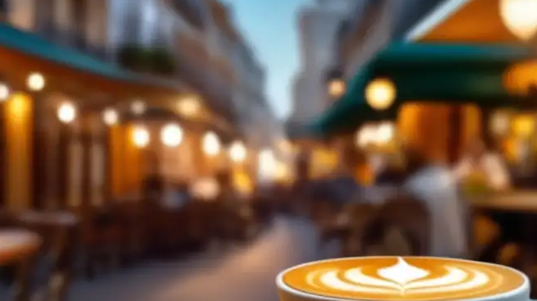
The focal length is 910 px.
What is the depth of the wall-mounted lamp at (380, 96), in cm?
441.0
